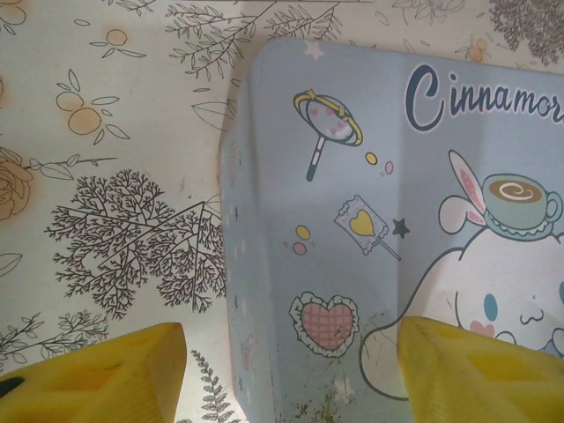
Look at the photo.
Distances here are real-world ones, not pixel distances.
what is distance between the spot at pixel (320, 408) and the spot at pixel (334, 125) Answer: 7.5 centimeters
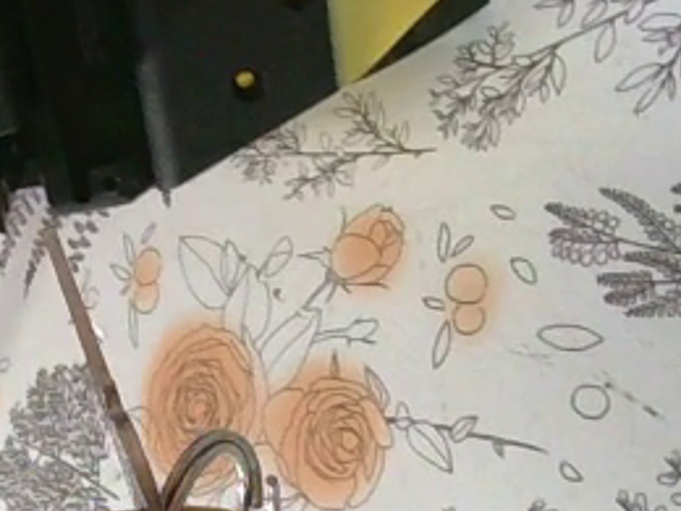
what is distance between the spot at pixel (17, 35) and the spot at pixel (509, 310) Answer: 9.8 centimeters
